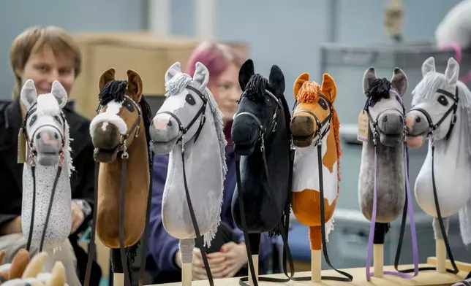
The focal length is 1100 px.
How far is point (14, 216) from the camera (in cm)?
306.4
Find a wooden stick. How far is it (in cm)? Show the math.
Position in the image: (440, 255)
Edges: (439, 239), (442, 272)
Size in pixels = sqrt((442 - 439)^2 + (272 - 239)^2) = 33 px
True size ≈ 9.1 cm
Depth = focal length * true size / size in pixels = 1100 * 9.1 / 33 = 303.3 cm
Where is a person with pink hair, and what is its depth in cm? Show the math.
Position in the image: (227, 230)
Edges: (197, 278), (221, 44)
Size in pixels = sqrt((221 - 197)^2 + (278 - 44)^2) = 235 px
True size ≈ 72.5 cm
Depth = focal length * true size / size in pixels = 1100 * 72.5 / 235 = 339.4 cm
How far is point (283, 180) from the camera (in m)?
2.749
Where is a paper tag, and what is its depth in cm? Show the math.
Position in the image: (22, 147)
Edges: (22, 128), (22, 163)
Size in pixels = 163 - 128 = 35 px
True size ≈ 8.2 cm
Depth = focal length * true size / size in pixels = 1100 * 8.2 / 35 = 257.7 cm
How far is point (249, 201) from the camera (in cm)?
269.7
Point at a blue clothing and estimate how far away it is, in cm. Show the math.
Position in the image: (169, 242)
Edges: (150, 230), (230, 206)
Size in pixels = sqrt((230 - 150)^2 + (230 - 206)^2) = 84 px
True size ≈ 25.6 cm
Depth = focal length * true size / size in pixels = 1100 * 25.6 / 84 = 335.2 cm
